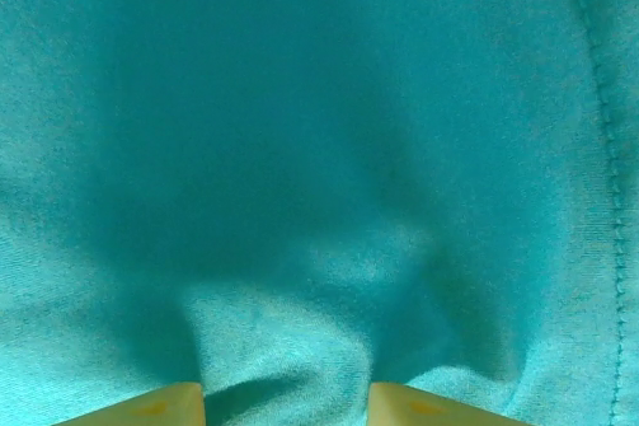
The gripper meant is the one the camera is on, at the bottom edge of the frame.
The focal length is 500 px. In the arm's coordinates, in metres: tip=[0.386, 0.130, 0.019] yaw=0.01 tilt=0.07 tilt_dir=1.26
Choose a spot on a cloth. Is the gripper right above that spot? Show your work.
Cloth: pixel (277, 141)
Spot straight below the gripper: (285, 379)
Offset right in the picture ≈ -0.001 m
Offset up in the picture ≈ 0.049 m
Picture right, in the arm's axes = (cos(yaw), sin(yaw)) = (cos(0.01), sin(0.01)) = (1.000, 0.010)
Picture up, in the arm's axes = (-sin(yaw), cos(yaw)) = (-0.010, 1.000)
Move = offset right × picture right + offset up × picture up = -0.001 × (1.000, 0.010) + 0.049 × (-0.010, 1.000) = (-0.001, 0.049) m
New position = tip + move = (0.386, 0.130) + (-0.001, 0.049) = (0.385, 0.179) m
Length of the move = √((-0.001)² + 0.049²) = 0.049 m
Lined up (within 0.02 m)? 0.049 ≥ 0.02, so no
